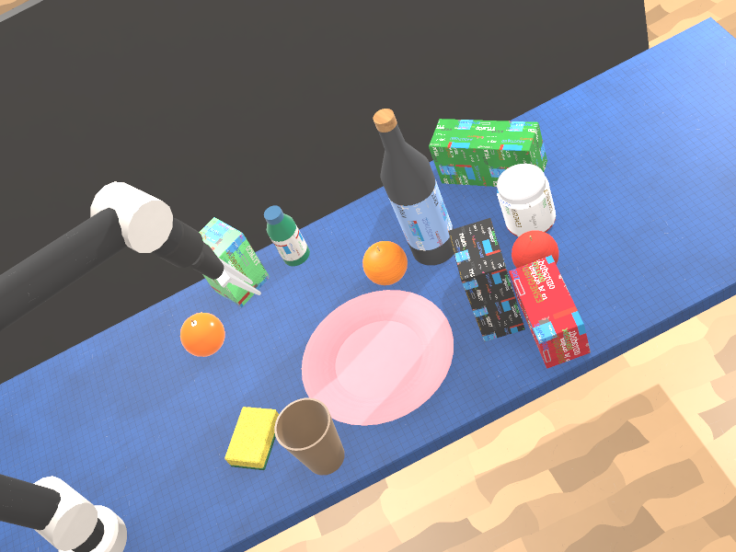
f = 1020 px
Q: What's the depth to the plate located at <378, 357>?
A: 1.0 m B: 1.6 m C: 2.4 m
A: B
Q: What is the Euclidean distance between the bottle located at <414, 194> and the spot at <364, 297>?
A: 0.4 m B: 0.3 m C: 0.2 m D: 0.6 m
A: C
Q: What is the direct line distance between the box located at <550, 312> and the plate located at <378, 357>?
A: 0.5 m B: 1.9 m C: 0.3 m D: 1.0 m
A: C
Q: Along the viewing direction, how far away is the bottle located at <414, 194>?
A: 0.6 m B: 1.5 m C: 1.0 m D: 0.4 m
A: B
